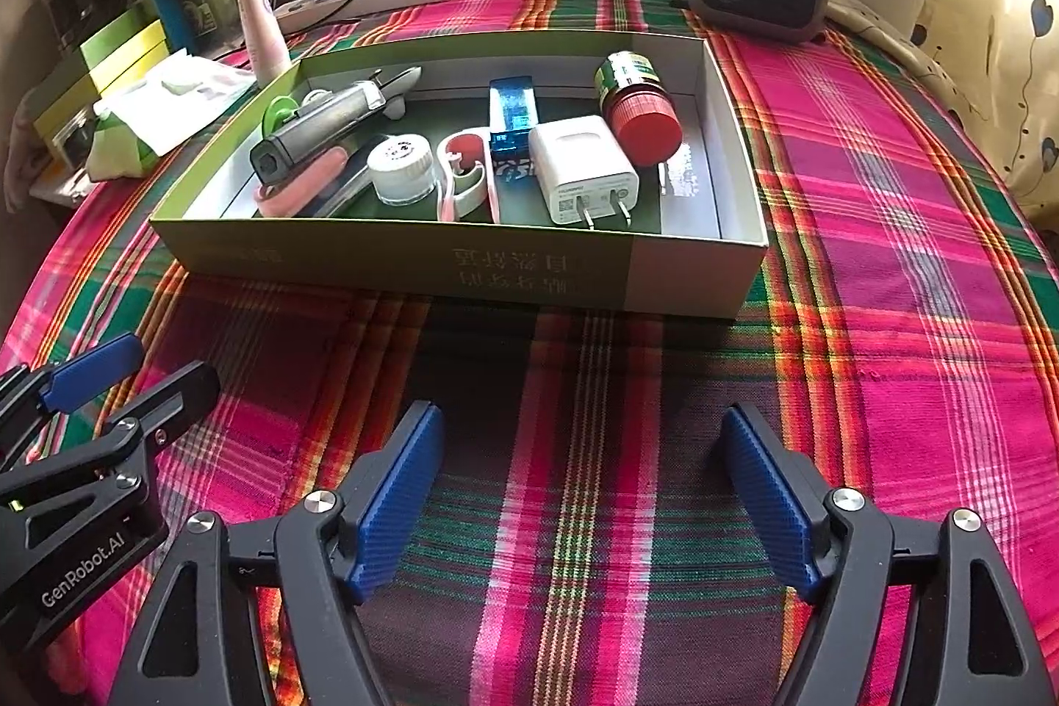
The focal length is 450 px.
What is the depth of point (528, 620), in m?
0.089
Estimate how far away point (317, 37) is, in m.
0.345
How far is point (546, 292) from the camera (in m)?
0.138
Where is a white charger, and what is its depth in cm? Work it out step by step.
Position in the image: (588, 178)
Edges: (538, 180), (632, 167)
Span in the image = √((632 - 538)² + (180 - 167)²) = 95 px
Actual span ≈ 3.4 cm
Depth = focal length × actual span / span in the image = 450 × 3.4 / 95 = 16.1 cm
